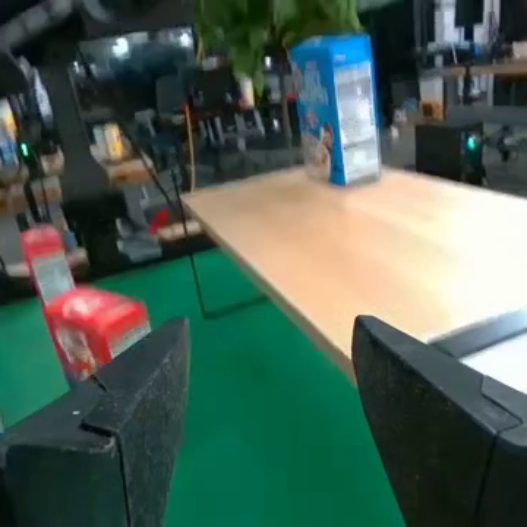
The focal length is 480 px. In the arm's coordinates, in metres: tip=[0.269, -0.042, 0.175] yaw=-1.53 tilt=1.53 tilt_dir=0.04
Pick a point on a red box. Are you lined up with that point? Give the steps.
Red box: pixel (98, 319)
Where the gripper would land if lowered vertically: (303, 489)
Error right in the image: about -0.117 m
Error up in the image: about 0.181 m
Image right, in the arm's axes = (cos(yaw), sin(yaw)) = (cos(-1.53), sin(-1.53)) = (0.041, -0.999)
Image up, in the arm's axes = (-sin(yaw), cos(yaw)) = (0.999, 0.041)
Move = error right * image right + error up * image up = -0.117 * (0.041, -0.999) + 0.181 * (0.999, 0.041) = (0.176, 0.124) m
New position = tip + move = (0.269, -0.042) + (0.176, 0.124) = (0.445, 0.082) m
Distance to move = sqrt(0.176^2 + 0.124^2) = 0.215 m
Lined up (within 0.02 m)? 0.215 >= 0.02, so no
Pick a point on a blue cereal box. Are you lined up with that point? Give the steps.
Blue cereal box: pixel (333, 59)
Where the gripper would land if lowered vertically: (303, 489)
Error right in the image: about 0.071 m
Error up in the image: about 0.322 m
Image right, in the arm's axes = (cos(yaw), sin(yaw)) = (cos(-1.53), sin(-1.53)) = (0.041, -0.999)
Image up, in the arm's axes = (-sin(yaw), cos(yaw)) = (0.999, 0.041)
Move = error right * image right + error up * image up = 0.071 * (0.041, -0.999) + 0.322 * (0.999, 0.041) = (0.325, -0.058) m
New position = tip + move = (0.269, -0.042) + (0.325, -0.058) = (0.594, -0.100) m
Distance to move = sqrt(0.325^2 + (-0.058)^2) = 0.330 m
Lined up (within 0.02 m)? 0.330 >= 0.02, so no
